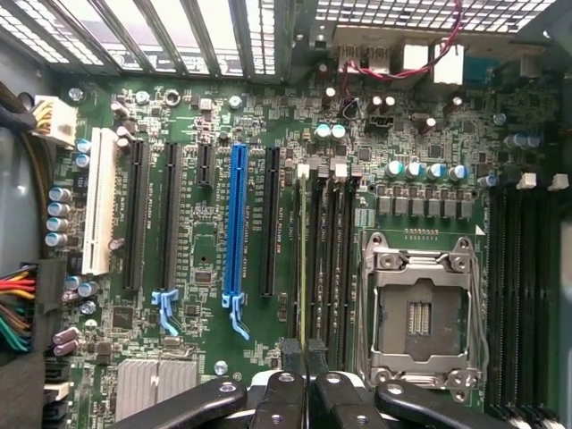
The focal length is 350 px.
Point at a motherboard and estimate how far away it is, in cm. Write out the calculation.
Location: (233, 218)
Edge pixels: (54, 254), (528, 248)
Size in the image = sqrt((528 - 54)^2 + (254 - 248)^2) = 474 px
True size: about 29.9 cm
Depth = focal length * true size / size in the image = 350 * 29.9 / 474 = 22.1 cm
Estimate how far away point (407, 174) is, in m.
0.223
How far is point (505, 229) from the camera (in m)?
0.225
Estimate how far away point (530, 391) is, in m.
0.218
